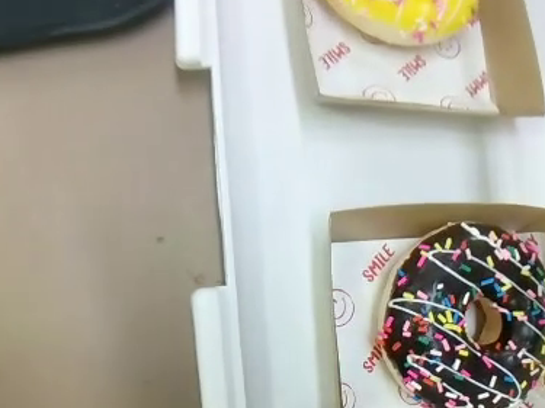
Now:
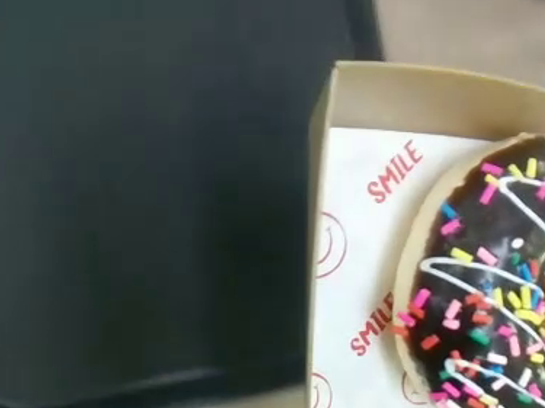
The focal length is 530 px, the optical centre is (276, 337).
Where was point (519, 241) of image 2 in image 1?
moved
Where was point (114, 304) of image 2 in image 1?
out of view
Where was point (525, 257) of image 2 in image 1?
moved
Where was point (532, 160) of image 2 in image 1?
moved
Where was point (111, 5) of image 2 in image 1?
out of view
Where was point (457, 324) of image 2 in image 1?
moved
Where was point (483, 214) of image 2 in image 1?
moved
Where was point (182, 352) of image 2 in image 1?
out of view
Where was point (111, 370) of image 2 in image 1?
out of view
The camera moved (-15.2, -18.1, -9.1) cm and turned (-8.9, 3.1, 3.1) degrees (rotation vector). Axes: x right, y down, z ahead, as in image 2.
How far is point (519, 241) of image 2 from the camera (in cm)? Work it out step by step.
In image 1: it moved, so can't triangulate
Depth by eye ≈ 13.2 cm
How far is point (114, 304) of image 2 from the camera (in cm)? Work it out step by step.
In image 1: out of view, so can't triangulate
Depth by eye ≈ 24.0 cm
